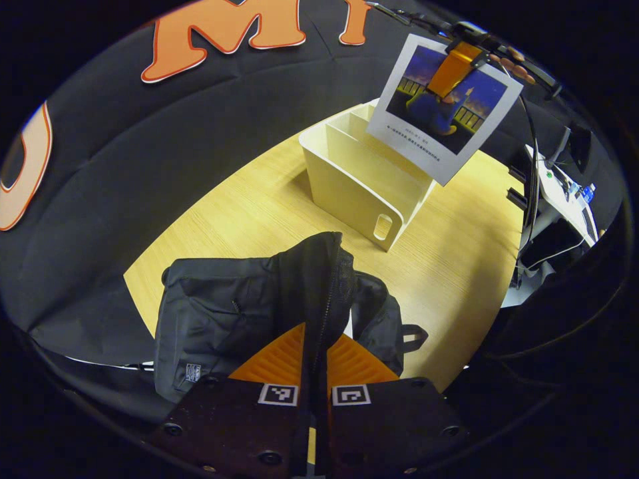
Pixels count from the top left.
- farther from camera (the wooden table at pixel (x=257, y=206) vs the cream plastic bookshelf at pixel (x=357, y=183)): the wooden table
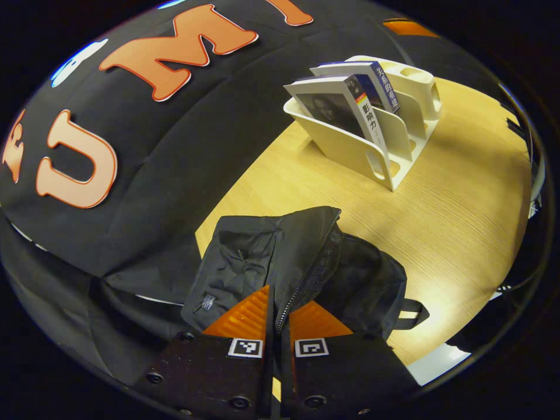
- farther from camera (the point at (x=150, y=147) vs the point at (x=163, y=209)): the point at (x=163, y=209)
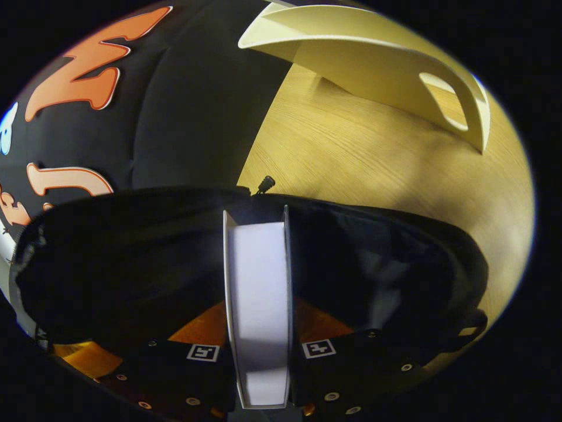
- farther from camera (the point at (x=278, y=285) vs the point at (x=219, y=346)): the point at (x=278, y=285)
